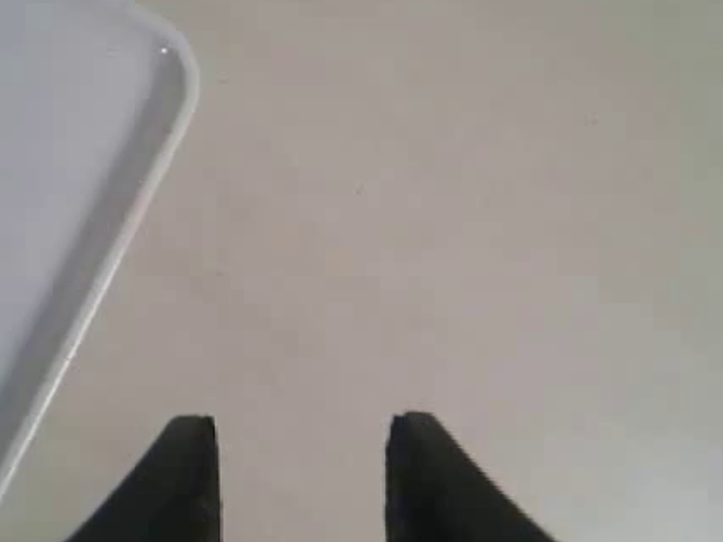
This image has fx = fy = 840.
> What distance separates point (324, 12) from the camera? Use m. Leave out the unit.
0.387
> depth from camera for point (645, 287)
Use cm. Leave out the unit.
45.5
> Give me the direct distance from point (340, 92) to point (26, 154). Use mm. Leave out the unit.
143
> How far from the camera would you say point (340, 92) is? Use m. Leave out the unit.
0.390
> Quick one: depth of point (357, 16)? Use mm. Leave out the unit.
393
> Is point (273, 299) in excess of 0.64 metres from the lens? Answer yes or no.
no
